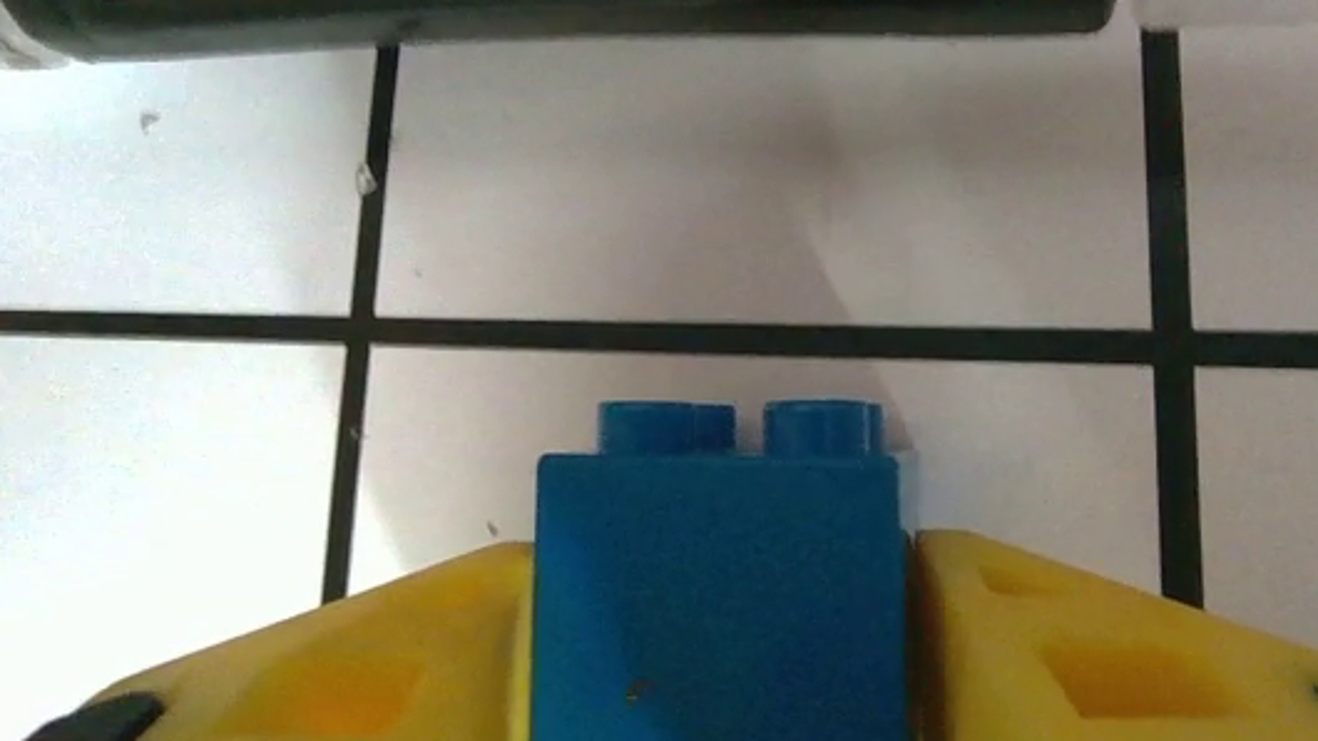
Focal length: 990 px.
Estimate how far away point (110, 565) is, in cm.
13.6
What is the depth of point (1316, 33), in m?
0.104
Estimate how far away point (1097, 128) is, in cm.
10.9
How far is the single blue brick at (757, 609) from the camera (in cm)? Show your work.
Actual span ≈ 3.1 cm
Edge pixels: (535, 609), (906, 609)
Apparent span = 906 - 535 = 371 px
Depth = focal length * actual span / apparent span = 990 * 3.1 / 371 = 8.3 cm
